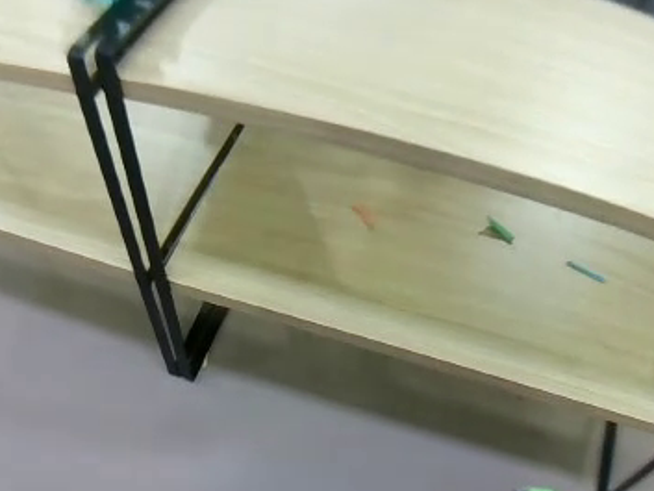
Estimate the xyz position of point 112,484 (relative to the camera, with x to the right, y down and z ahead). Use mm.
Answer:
(-187, 204, 532)

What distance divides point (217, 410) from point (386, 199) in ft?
0.788

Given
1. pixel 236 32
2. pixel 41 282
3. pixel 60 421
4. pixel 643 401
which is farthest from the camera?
pixel 41 282

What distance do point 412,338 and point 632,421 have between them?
0.553 feet

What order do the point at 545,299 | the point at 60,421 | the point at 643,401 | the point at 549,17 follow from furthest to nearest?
the point at 60,421
the point at 545,299
the point at 643,401
the point at 549,17

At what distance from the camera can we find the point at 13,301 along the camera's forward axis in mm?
639

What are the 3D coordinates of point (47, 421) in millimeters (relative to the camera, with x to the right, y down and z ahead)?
(-259, 158, 564)

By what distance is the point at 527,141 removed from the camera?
312 millimetres

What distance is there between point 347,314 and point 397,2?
209mm

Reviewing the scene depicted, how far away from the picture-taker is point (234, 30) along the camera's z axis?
1.152 feet

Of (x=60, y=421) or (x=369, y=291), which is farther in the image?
(x=60, y=421)

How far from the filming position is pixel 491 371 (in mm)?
437

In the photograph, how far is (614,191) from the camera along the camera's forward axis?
11.65 inches

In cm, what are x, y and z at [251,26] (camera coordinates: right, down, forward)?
(-4.1, -12.1, 35.4)

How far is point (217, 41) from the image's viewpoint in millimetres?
345

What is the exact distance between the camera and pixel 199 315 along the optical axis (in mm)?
639

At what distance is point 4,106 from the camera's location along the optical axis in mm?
585

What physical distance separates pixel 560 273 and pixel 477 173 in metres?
0.221

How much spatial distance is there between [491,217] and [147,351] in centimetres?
33.8

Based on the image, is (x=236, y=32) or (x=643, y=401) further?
(x=643, y=401)

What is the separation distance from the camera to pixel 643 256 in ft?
1.660

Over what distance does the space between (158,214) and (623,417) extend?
0.377 metres

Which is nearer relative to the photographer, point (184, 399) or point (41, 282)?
point (184, 399)
